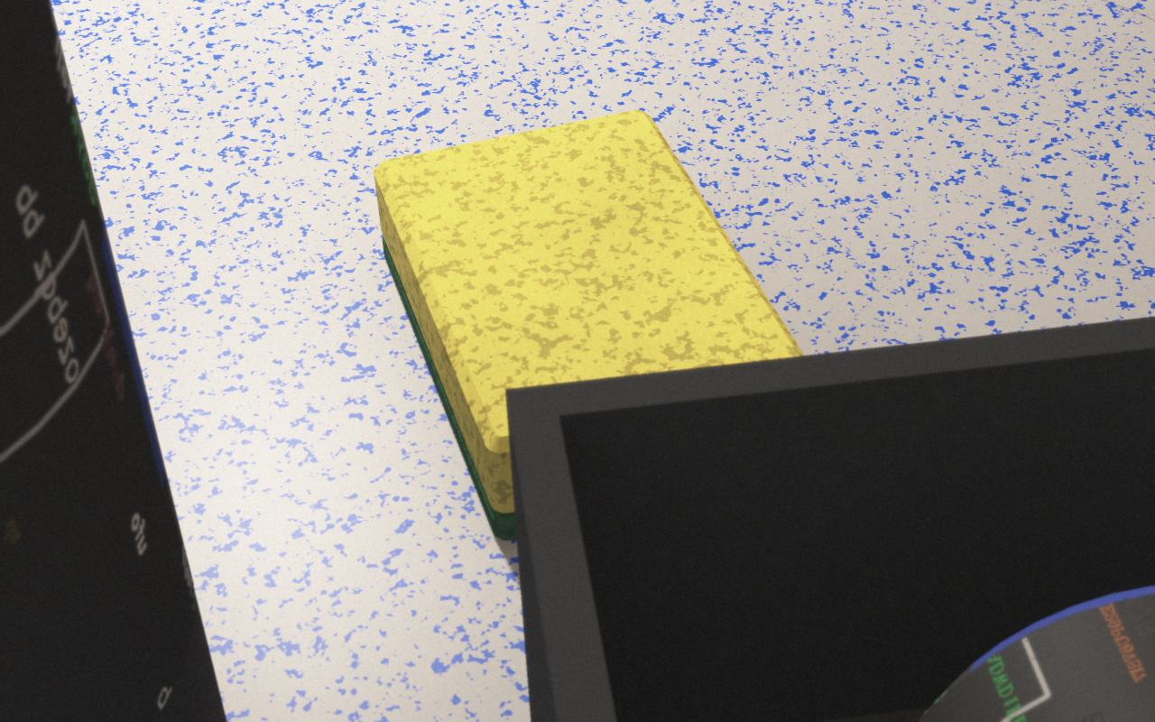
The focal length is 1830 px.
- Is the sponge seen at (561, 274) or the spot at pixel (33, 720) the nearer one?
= spot at pixel (33, 720)
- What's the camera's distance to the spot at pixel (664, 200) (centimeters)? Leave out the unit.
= 36.7
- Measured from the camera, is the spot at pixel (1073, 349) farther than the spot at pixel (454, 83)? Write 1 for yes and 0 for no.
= 0
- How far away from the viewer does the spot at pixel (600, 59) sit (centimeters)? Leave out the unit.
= 45.6
